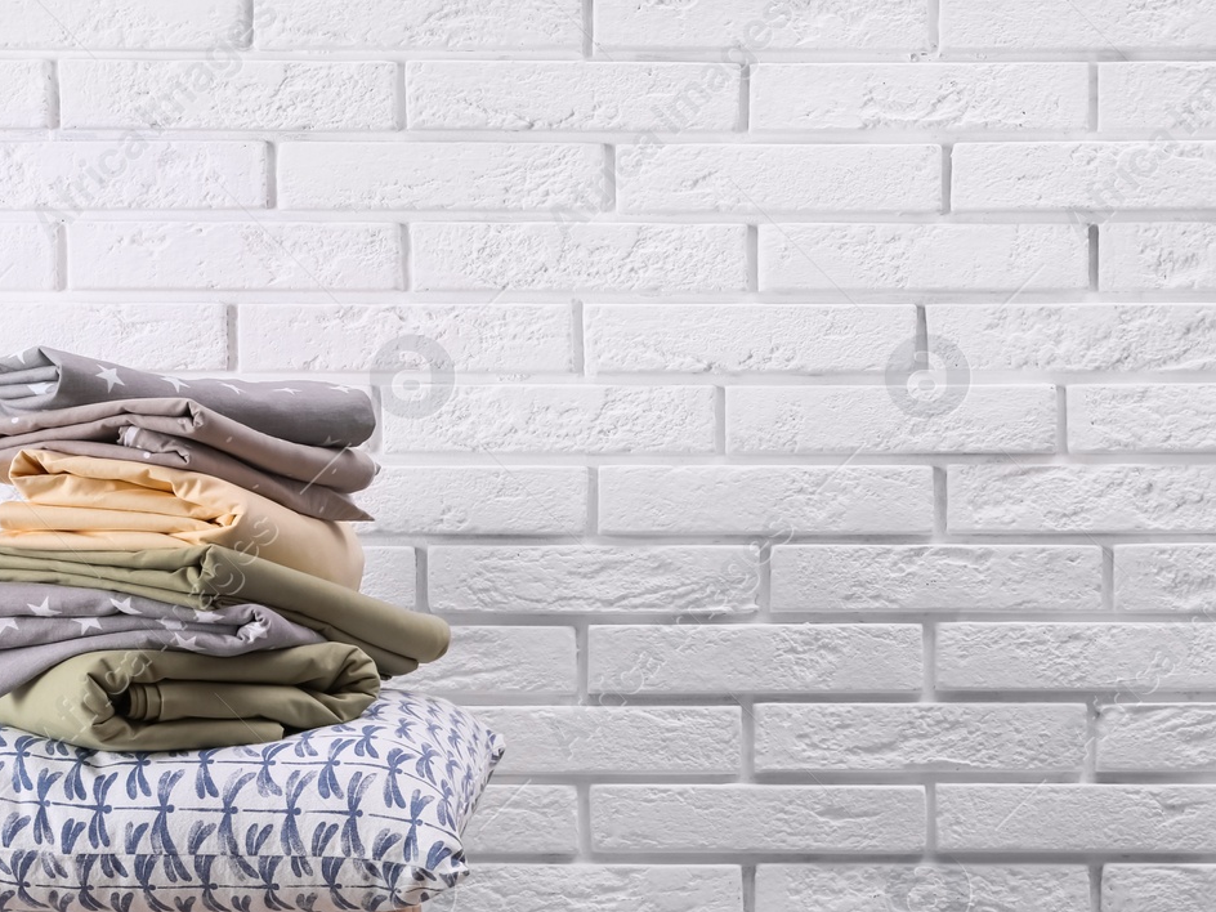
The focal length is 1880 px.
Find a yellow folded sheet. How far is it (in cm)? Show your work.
Location: (165, 515)
Opposite edges: (0, 504), (362, 549)
Size in pixels = √((362 - 0)² + (549 - 504)²) = 365 px
Actual size ≈ 19.9 cm
Distance = focal length · actual size / size in pixels = 1880 · 19.9 / 365 = 102.5 cm
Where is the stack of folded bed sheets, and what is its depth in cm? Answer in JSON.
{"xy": [156, 563], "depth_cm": 98.6}
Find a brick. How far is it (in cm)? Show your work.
Location: (934, 577)
Opposite edges: (773, 577), (1099, 577)
Size in pixels = 1099 - 773 = 326 px
Actual size ≈ 22.8 cm
Distance = focal length · actual size / size in pixels = 1880 · 22.8 / 326 = 131.5 cm
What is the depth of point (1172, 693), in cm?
131.7
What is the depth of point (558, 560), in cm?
131.9
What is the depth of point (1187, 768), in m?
1.31
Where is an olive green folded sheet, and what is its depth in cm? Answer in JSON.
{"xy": [208, 590], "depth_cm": 98.4}
